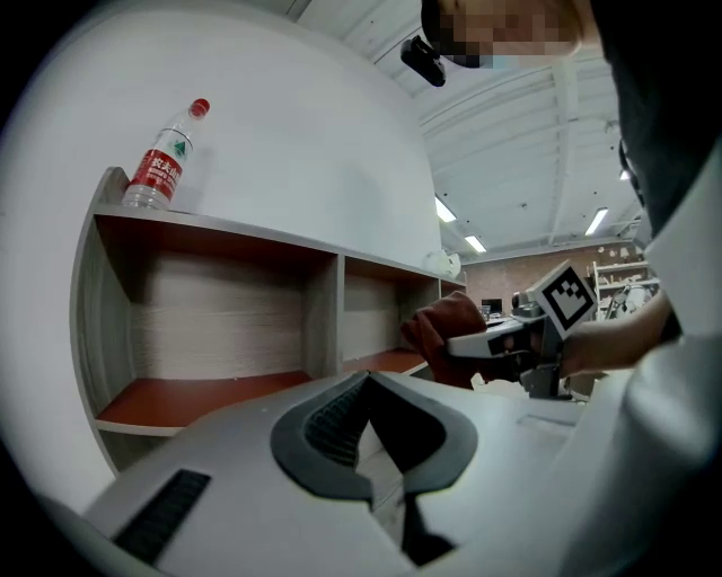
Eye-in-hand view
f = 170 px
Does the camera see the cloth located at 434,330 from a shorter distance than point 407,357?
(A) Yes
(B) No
(A) Yes
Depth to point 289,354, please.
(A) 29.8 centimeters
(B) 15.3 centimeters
(A) 29.8 centimeters
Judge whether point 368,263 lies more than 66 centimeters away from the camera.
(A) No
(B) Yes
(A) No
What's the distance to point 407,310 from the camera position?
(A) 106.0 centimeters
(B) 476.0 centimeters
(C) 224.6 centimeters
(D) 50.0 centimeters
(D) 50.0 centimeters
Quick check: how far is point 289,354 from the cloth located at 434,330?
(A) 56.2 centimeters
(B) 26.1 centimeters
(B) 26.1 centimeters
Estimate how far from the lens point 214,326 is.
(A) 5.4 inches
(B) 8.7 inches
(B) 8.7 inches
